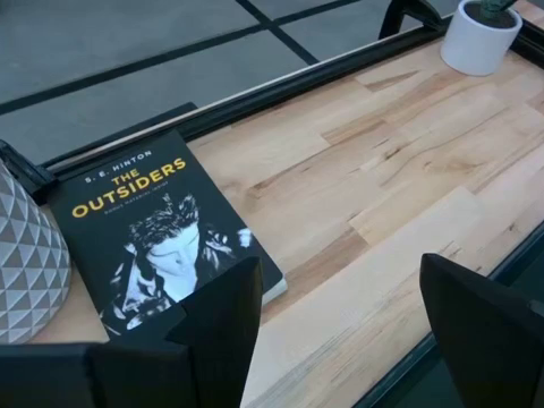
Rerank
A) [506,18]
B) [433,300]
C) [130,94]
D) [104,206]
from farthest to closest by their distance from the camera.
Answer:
[130,94], [506,18], [104,206], [433,300]

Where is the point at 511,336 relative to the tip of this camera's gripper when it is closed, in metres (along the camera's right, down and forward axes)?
(0.022, 0.003, -0.047)

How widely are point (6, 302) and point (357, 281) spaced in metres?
0.281

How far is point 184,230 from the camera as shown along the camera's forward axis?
0.355 metres

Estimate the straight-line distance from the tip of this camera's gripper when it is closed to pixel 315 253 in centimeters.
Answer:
26.1

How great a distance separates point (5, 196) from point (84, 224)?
107mm

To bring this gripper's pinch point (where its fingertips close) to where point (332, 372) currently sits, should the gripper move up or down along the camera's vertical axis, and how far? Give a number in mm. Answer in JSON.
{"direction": "down", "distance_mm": 120}

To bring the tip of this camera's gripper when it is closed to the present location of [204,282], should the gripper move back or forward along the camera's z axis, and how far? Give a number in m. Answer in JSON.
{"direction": "forward", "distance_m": 0.219}

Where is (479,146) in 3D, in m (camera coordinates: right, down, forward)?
(0.279, -0.077, 0.466)

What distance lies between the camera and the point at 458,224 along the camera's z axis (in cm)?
39.1

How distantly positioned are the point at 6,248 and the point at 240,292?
248mm

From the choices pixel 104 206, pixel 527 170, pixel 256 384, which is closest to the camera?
pixel 256 384

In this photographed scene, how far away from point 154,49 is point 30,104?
2.431 feet

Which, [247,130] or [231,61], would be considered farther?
[231,61]

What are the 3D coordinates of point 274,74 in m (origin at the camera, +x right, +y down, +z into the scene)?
(0.022, -0.765, 2.177)

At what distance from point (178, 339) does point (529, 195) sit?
0.489m

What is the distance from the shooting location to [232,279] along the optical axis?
0.088 metres

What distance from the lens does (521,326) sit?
0.191ft

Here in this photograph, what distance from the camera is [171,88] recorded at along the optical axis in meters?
2.053

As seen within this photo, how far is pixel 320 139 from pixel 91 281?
0.292m

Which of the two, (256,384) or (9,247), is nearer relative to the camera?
(9,247)

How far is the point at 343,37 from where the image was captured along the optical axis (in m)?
2.464

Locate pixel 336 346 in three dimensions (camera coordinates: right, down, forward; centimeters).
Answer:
(5.6, 12.3, 31.3)

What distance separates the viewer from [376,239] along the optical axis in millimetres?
377

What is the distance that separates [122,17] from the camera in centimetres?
246.2

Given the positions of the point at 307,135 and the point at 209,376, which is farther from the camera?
the point at 307,135

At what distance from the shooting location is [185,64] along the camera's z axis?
7.219 feet
